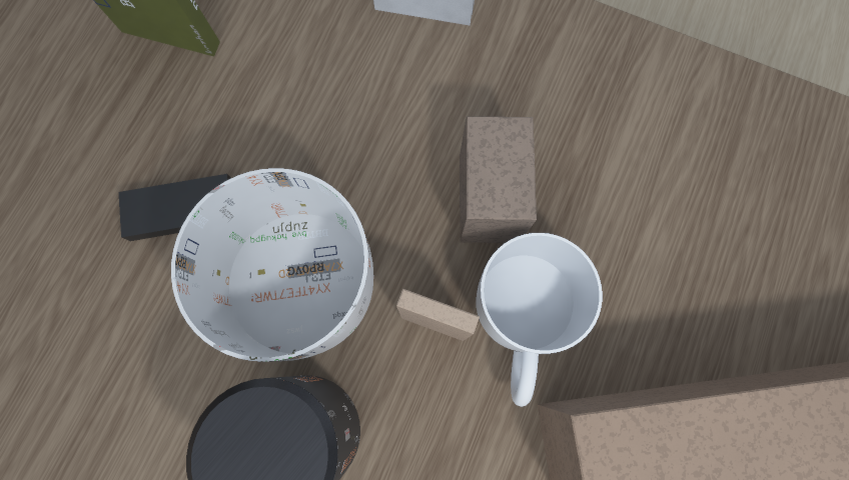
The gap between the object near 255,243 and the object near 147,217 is 15 millimeters.
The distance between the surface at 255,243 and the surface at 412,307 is 146 millimeters.
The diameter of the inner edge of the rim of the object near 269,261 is 106 millimeters.
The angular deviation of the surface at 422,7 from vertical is 0 deg.
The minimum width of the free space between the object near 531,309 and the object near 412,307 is 7 millimeters.
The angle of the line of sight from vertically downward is 13 deg.
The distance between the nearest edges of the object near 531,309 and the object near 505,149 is 7 millimeters.
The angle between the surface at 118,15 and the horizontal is 90 deg.
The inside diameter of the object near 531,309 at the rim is 70 millimeters.
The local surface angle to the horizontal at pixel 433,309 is 0 deg.
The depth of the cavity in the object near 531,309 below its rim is 52 millimeters.
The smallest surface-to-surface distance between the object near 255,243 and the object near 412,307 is 20 millimeters.
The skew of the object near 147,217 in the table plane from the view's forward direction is 79 deg.
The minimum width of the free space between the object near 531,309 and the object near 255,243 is 67 millimeters.
